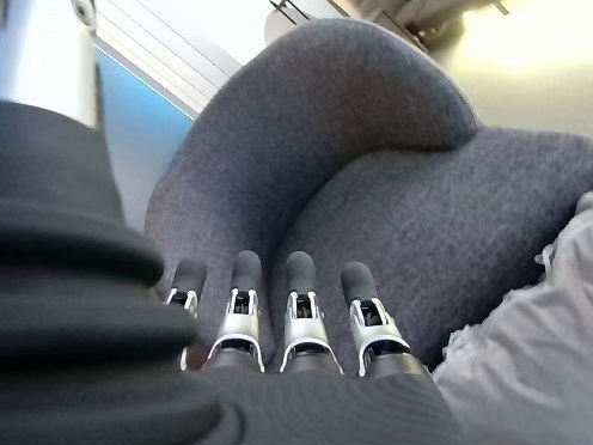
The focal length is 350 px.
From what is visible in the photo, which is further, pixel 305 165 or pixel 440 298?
pixel 305 165

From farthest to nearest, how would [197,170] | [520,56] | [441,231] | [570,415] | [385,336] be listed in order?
[520,56] → [197,170] → [441,231] → [570,415] → [385,336]

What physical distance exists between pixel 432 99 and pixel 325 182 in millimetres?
372

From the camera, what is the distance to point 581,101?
982mm

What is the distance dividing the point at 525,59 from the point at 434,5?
0.634m

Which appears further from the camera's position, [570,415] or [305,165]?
[305,165]

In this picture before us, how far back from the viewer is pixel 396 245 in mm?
578

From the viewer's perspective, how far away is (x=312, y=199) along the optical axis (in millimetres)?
939

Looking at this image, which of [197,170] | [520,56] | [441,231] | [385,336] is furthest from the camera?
[520,56]

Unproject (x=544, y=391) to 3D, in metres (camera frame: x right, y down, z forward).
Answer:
(0.250, 0.172, 0.390)

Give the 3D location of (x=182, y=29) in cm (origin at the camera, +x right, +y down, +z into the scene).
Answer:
(-62.6, -105.8, 185.6)

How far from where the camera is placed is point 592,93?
966mm

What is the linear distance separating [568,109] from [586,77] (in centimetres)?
10.4

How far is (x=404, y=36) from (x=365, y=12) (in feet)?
1.306

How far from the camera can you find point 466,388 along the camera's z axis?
423 millimetres

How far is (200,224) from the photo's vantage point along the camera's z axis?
0.805 metres

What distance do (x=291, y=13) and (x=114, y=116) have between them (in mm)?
1380

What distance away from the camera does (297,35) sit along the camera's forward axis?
78.0 centimetres

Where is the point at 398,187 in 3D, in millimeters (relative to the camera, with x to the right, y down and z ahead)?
(184, -64, 670)

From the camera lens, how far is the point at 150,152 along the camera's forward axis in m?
1.053

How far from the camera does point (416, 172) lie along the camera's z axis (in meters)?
0.658

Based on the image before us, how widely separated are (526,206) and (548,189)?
3.1 cm

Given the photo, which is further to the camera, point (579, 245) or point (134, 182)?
point (134, 182)
